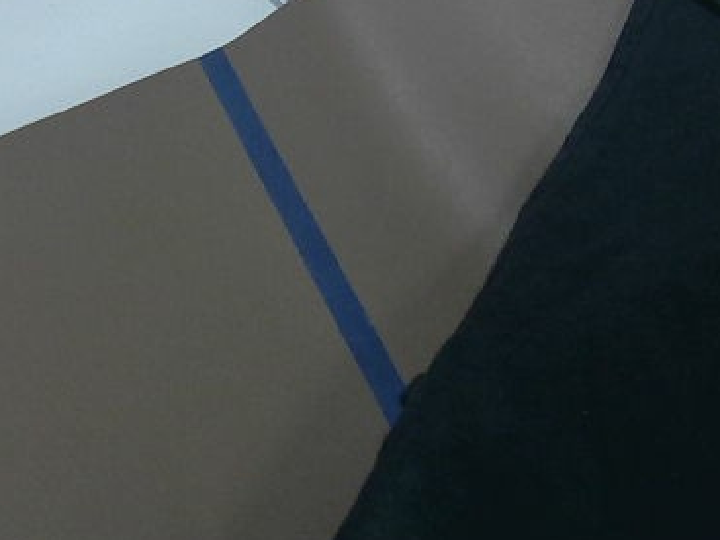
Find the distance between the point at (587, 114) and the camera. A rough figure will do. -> Approx. 32 cm
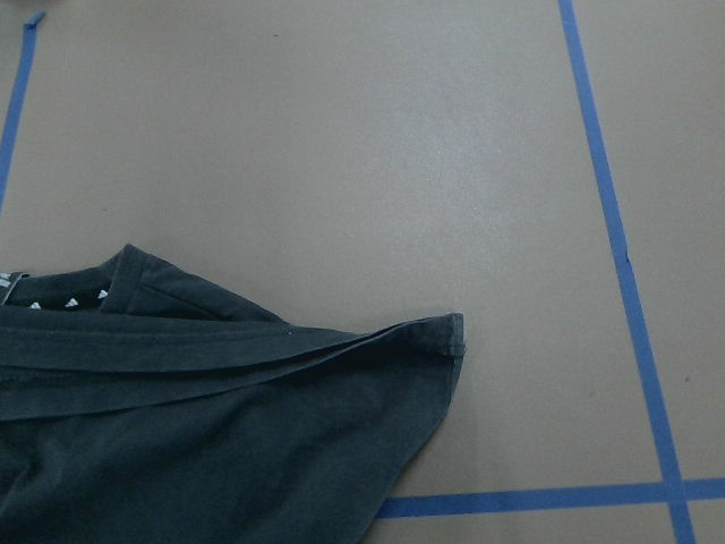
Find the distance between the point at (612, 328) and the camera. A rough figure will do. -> Approx. 30 cm
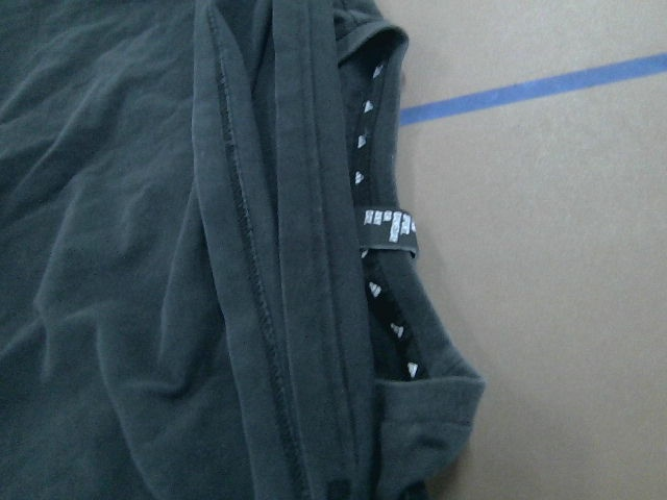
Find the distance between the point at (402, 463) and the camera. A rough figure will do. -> Approx. 17 cm
